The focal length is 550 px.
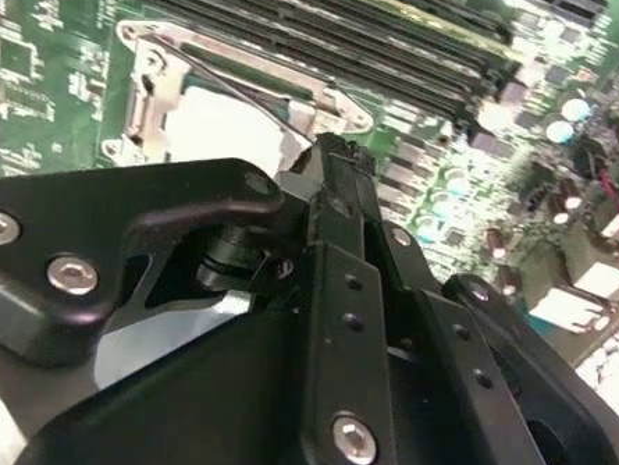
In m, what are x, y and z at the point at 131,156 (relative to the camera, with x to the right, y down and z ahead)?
(-0.076, -0.032, 0.233)

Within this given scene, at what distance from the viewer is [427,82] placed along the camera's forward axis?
19.3cm

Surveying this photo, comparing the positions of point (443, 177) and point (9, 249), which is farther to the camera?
point (443, 177)

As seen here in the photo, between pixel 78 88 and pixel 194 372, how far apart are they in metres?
0.19

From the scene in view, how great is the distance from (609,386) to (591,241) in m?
0.05

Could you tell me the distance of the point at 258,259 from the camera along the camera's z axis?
4.35 inches

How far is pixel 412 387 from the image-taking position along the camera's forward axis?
88 millimetres

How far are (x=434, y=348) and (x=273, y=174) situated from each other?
146mm

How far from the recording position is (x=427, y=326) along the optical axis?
94 millimetres

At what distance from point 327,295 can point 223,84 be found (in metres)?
0.14

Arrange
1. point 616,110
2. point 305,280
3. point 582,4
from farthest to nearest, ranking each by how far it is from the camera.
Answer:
1. point 616,110
2. point 582,4
3. point 305,280

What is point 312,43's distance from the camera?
19.3cm

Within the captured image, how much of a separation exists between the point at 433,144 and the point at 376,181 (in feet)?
0.09

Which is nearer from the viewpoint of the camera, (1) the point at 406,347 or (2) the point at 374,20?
(1) the point at 406,347

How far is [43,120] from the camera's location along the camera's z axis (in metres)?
0.23

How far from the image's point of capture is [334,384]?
6.9 centimetres

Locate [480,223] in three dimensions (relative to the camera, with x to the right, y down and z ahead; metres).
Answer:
(0.071, -0.004, 0.232)

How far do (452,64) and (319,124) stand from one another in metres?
0.05

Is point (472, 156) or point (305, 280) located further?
point (472, 156)

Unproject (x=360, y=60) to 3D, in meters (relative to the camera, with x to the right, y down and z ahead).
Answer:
(0.018, -0.061, 0.194)

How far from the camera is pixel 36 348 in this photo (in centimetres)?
6.7

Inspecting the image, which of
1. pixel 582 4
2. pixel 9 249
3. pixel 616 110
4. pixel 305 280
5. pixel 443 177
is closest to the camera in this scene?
pixel 9 249

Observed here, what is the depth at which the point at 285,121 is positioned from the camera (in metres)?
0.21
